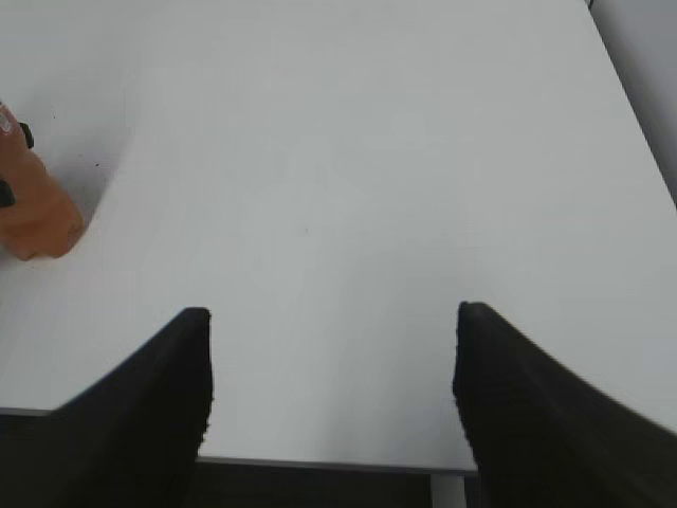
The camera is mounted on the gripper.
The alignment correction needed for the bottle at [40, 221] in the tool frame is 21.5 centimetres left and 7.9 centimetres down.
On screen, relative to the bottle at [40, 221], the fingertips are lower.
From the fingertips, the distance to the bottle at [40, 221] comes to 35.0 centimetres.
